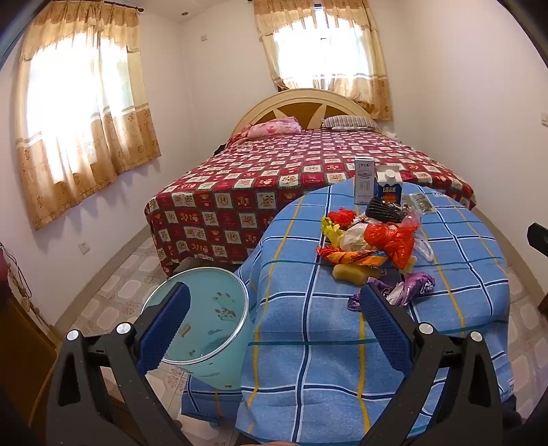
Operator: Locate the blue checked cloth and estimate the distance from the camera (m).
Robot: [308, 326], 0.270 meters
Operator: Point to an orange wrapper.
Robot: [346, 255]
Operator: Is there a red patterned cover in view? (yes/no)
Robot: Yes.
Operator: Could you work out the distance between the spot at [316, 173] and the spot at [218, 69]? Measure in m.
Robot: Roughly 2.580 meters.
